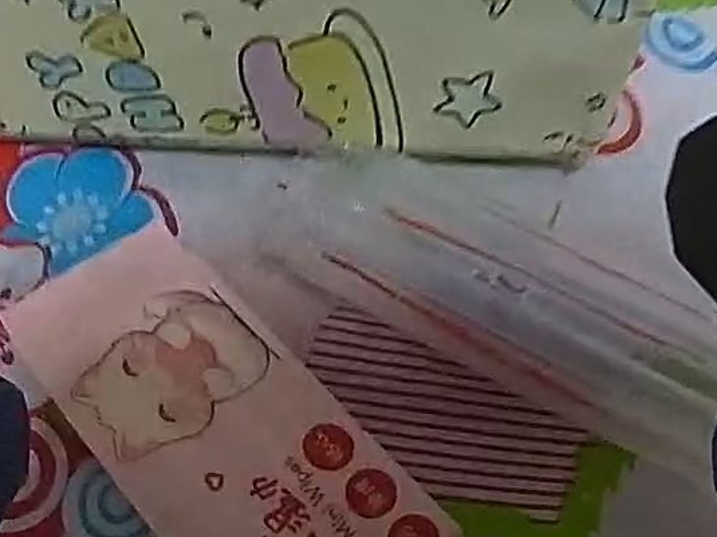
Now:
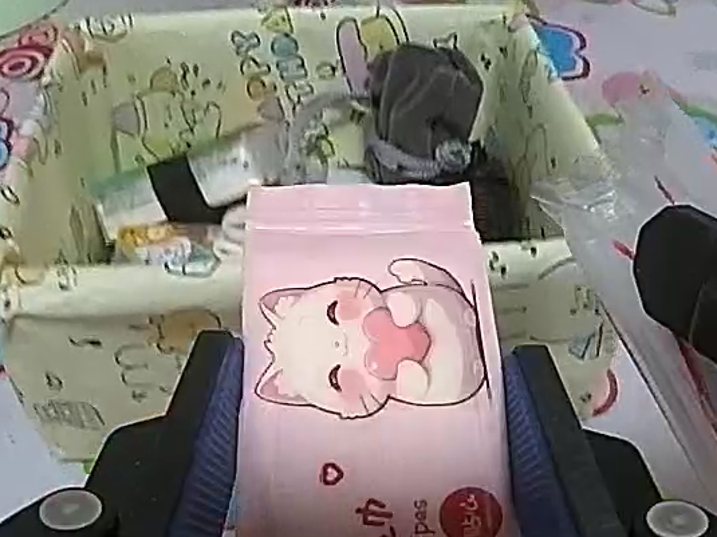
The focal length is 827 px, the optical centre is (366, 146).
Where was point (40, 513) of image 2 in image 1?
on the gripper
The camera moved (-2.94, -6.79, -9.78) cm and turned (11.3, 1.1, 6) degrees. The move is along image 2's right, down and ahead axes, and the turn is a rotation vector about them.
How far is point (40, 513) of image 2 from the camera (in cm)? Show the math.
Match in image 1: it moves with the camera, so can't triangulate
Depth ≈ 7.6 cm
